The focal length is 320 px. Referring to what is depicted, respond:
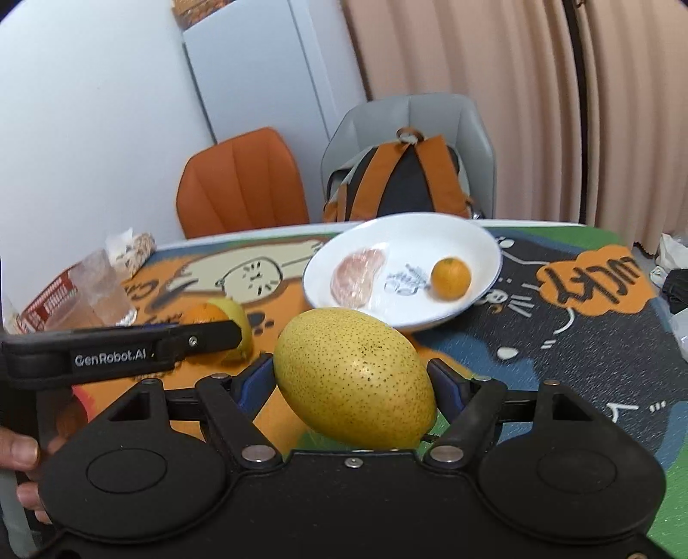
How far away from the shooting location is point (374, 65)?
117.9 centimetres

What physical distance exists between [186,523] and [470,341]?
26.1cm

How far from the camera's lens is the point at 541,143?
115.9 centimetres

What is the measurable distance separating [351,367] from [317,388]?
0.014m

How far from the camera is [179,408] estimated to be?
0.080 meters

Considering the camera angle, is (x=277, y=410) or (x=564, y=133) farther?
(x=564, y=133)

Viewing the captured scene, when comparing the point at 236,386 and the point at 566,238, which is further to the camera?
the point at 566,238

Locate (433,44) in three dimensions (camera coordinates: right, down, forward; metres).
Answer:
(0.340, -1.015, 1.053)

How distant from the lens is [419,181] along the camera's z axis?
2.168 feet

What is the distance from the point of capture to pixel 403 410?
10.1 centimetres

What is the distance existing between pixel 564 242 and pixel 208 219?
3.549 ft

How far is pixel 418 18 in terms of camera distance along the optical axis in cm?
99.0

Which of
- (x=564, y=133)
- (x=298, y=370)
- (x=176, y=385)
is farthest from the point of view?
(x=564, y=133)

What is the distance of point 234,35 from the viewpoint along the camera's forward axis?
2.708 feet

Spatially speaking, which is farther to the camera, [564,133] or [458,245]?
[564,133]

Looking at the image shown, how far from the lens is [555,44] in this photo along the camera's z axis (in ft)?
2.725

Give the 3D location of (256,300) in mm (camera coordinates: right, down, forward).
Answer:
(-123, 21, 392)

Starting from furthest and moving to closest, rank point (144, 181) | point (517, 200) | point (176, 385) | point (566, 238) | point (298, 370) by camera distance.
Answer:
point (517, 200), point (144, 181), point (566, 238), point (176, 385), point (298, 370)

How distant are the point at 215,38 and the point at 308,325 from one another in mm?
1265

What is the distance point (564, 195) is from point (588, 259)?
124.1cm

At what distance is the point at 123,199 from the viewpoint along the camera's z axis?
798mm

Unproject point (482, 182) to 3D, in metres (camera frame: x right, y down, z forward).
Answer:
(0.283, -0.222, 0.641)

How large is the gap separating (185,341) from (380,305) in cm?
21.2
